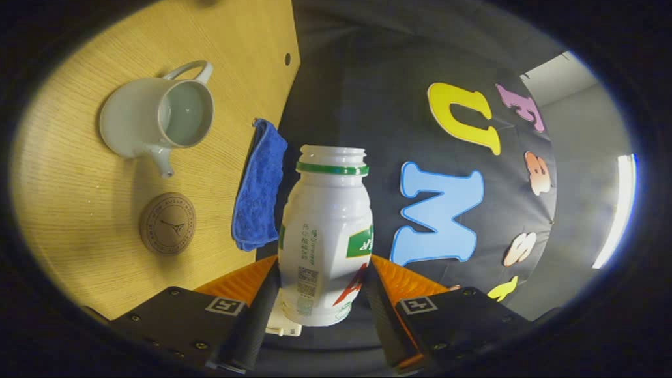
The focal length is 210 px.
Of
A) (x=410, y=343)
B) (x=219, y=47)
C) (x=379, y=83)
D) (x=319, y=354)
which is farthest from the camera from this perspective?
(x=379, y=83)

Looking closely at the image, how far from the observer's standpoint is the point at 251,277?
0.103 m

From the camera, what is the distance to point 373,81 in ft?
1.962

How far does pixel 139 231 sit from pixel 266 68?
1.189 feet

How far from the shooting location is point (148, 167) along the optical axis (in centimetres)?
13.1

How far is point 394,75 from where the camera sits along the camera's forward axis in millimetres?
604

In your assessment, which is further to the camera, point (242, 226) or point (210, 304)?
point (242, 226)

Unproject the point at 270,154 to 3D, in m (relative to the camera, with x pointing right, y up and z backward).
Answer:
(-0.114, 0.072, -0.364)

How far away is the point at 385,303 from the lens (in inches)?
3.32

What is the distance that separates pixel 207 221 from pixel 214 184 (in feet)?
0.182

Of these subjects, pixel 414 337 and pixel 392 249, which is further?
pixel 392 249

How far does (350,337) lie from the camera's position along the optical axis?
0.428 m

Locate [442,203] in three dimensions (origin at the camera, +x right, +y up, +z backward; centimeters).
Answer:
(28.3, -4.0, -51.5)

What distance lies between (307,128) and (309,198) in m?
0.524

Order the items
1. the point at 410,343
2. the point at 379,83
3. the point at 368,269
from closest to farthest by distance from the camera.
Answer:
1. the point at 410,343
2. the point at 368,269
3. the point at 379,83

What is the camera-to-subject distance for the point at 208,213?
235mm

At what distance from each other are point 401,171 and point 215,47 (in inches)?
19.57

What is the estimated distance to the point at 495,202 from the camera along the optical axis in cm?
53.2

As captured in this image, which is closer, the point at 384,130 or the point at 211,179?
the point at 211,179

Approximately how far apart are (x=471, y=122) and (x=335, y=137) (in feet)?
1.641

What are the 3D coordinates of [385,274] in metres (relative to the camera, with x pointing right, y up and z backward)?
(0.030, -0.055, -0.112)

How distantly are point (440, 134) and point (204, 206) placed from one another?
0.614m

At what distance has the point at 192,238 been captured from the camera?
0.203m
